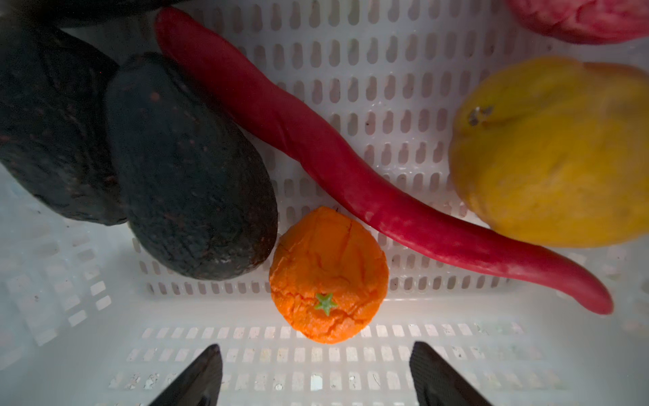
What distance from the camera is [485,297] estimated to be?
0.16m

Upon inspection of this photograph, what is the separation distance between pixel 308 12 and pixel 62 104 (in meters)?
0.11

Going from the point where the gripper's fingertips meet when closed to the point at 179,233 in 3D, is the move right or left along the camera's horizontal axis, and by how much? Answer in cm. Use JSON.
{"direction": "left", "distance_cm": 5.2}

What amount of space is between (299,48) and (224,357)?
17.5 cm

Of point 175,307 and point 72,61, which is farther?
point 175,307

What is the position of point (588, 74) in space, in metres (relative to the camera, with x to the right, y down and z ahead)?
(0.083, -0.042, 0.070)

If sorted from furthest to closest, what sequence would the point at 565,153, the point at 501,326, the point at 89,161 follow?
1. the point at 501,326
2. the point at 89,161
3. the point at 565,153

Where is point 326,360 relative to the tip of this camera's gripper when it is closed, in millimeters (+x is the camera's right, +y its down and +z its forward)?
(7, 31, 48)

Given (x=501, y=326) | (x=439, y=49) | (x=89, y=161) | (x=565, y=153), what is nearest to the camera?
(x=565, y=153)

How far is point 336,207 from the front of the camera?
0.14 m

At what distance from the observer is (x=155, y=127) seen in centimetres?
8.0

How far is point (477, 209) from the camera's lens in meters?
0.10

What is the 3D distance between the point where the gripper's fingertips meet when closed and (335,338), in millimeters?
17

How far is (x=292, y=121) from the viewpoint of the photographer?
107mm

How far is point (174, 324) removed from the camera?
0.544 ft

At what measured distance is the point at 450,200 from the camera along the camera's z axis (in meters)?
0.14

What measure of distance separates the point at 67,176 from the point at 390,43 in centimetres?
15.4

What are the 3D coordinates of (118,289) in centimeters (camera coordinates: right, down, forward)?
(-14.0, 4.5, 16.0)

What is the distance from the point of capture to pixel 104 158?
96mm

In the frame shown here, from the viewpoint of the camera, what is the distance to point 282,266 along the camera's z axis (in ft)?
0.36

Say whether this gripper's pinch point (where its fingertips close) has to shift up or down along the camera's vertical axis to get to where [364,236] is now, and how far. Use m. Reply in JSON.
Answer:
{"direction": "up", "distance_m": 0.043}

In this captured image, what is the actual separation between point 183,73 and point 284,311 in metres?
0.10

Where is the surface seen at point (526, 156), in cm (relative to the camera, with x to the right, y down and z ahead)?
(7.1, -2.0, 7.7)

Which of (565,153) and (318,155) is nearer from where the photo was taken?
(565,153)

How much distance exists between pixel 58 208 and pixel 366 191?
0.14 metres

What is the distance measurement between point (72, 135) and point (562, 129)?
0.17 meters

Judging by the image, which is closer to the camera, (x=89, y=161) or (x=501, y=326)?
(x=89, y=161)
